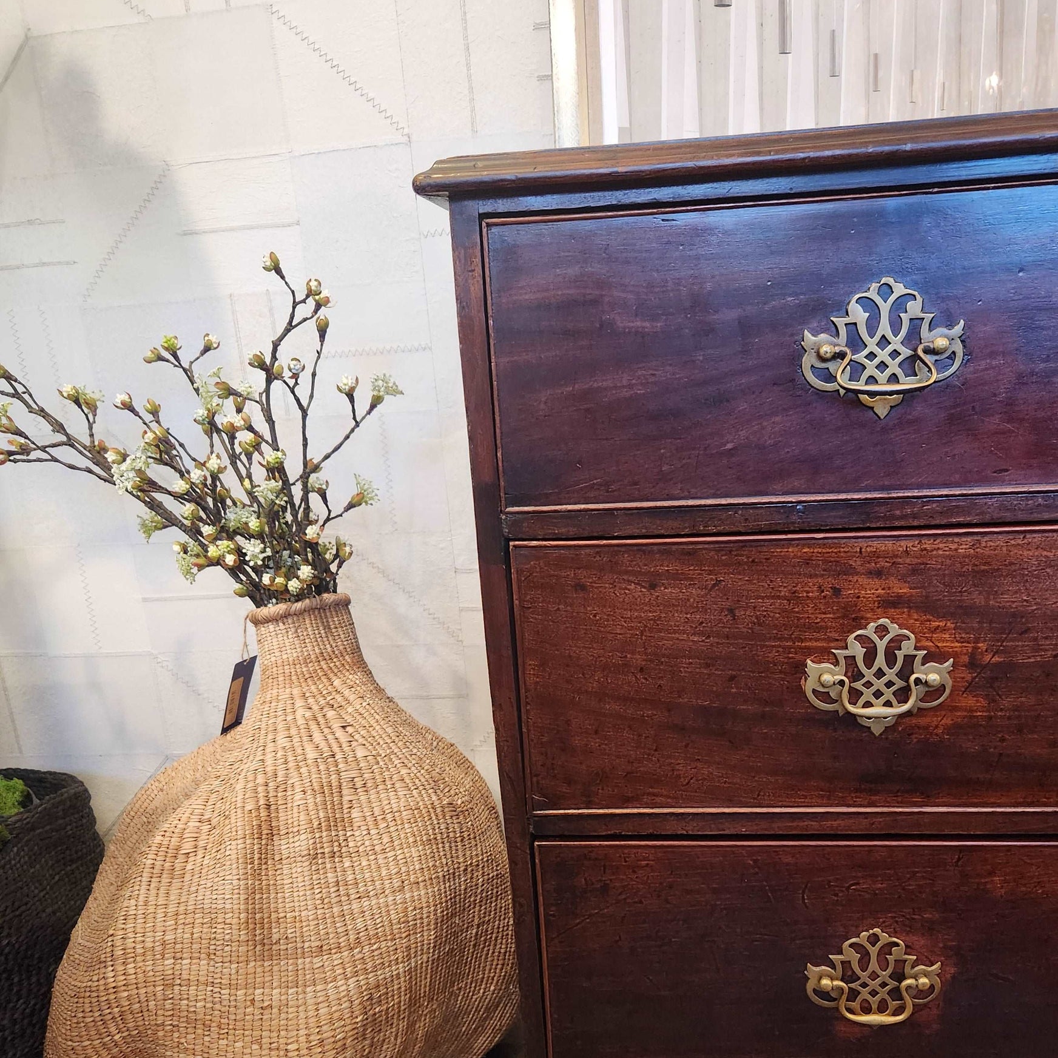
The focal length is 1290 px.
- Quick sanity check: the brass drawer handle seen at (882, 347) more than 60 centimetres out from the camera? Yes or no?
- yes
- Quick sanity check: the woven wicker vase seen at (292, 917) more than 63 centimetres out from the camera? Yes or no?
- yes
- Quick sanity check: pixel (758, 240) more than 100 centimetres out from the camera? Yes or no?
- no
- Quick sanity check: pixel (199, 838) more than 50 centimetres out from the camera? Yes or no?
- yes
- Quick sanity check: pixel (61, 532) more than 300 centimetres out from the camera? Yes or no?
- no
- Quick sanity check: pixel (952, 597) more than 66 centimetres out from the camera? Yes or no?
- yes
